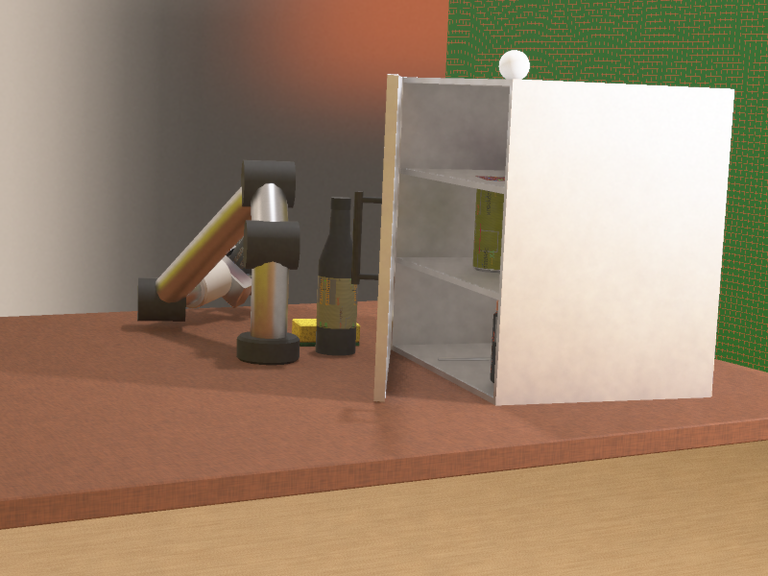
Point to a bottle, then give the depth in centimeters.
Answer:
[337, 286], 212.1 centimeters

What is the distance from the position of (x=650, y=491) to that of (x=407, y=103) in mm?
3029

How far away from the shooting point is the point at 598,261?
1861mm

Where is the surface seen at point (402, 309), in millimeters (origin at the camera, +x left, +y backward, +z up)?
(-28, -2195, -33)

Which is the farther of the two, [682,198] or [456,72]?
[456,72]

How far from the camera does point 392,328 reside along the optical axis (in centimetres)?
219.7

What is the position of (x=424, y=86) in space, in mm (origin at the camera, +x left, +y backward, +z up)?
(-61, -2156, 299)

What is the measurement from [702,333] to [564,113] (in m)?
0.36

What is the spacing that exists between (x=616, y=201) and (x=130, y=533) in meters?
2.69

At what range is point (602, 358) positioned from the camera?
1883 millimetres

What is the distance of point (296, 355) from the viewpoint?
6.772 feet

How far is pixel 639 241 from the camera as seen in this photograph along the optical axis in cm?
187.7

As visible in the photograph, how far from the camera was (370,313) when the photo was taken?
8.361 feet

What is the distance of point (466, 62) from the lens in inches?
292.84

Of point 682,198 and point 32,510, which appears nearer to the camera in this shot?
point 32,510

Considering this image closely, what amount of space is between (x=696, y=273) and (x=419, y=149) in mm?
479

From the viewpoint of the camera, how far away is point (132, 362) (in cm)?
202.0

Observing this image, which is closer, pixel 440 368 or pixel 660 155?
pixel 660 155
